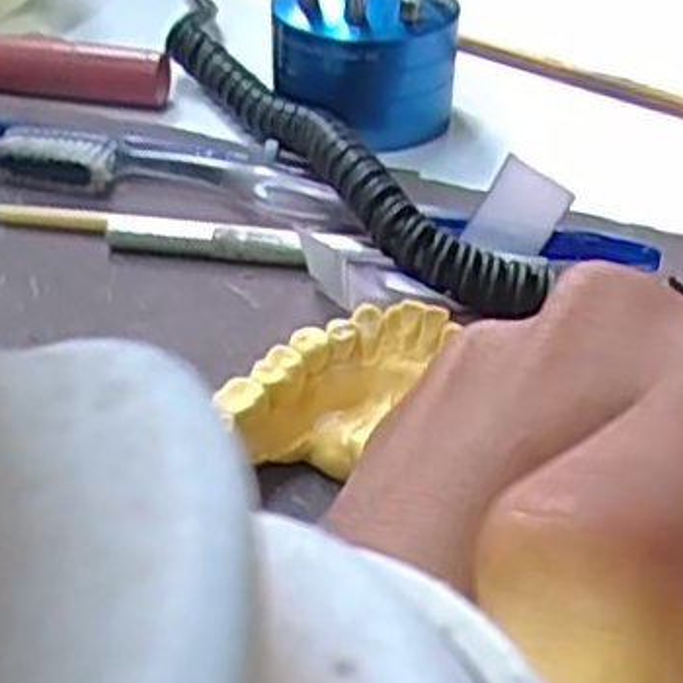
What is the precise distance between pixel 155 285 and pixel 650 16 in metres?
0.383

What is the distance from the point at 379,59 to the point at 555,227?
8.4cm

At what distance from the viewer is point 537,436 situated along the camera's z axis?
0.122 meters

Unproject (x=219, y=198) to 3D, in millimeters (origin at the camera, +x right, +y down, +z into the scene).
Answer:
(-35, -41, 347)

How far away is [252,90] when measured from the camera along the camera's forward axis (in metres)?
0.385

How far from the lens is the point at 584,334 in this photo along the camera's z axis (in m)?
0.136

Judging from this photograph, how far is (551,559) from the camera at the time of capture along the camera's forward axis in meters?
0.096

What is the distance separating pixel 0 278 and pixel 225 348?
66 millimetres

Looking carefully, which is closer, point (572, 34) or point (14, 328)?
point (14, 328)

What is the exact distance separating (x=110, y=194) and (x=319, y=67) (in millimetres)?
76

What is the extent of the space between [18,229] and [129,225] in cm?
3.2

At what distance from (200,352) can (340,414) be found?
0.160ft

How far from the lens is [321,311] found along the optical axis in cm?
30.9

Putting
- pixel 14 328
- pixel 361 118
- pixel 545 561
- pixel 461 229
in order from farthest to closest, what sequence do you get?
pixel 361 118 → pixel 461 229 → pixel 14 328 → pixel 545 561

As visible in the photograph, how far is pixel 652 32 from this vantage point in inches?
24.41

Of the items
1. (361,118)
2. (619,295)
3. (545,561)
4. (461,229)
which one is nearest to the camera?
(545,561)

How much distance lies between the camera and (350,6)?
35.9cm

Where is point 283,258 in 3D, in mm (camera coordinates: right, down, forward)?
(-15, -21, 315)

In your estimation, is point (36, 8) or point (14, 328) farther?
point (36, 8)

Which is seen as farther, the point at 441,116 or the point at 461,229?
the point at 441,116

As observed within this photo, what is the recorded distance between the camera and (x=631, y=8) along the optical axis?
596mm

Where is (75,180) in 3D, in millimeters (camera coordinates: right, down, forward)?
(-75, -45, 346)

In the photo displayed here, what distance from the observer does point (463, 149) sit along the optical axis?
38.8cm
